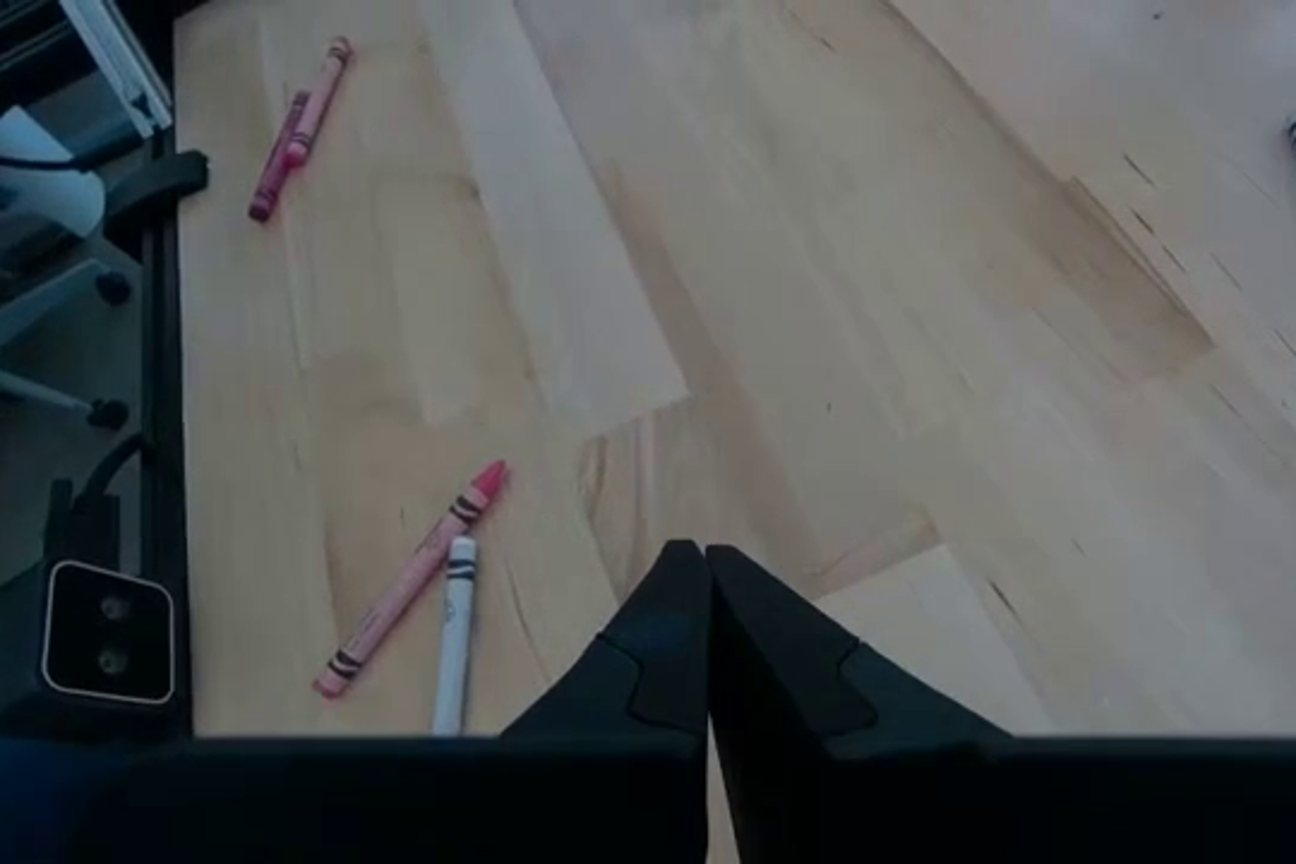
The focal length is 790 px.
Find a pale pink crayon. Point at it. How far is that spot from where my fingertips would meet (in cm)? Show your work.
Where the fingertips would meet: pixel (709, 570), depth ≈ 10.9 cm
Pale pink crayon: pixel (471, 502), depth ≈ 25.7 cm
Forward = object depth - fingertip depth = 25.7 - 10.9 = 14.8 cm
Right of the fingertips ≈ -6.4 cm
Down from the fingertips ≈ 0.3 cm
Straight-line distance = sqrt(forward^2 + right^2 + down^2) = sqrt(14.8^2 + (-6.4)^2 + 0.3^2) = 16.1 cm
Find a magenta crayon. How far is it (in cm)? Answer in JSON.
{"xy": [274, 176], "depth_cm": 37.2}
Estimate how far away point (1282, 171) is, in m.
0.234
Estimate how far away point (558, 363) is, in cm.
28.1
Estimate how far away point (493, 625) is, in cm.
24.3
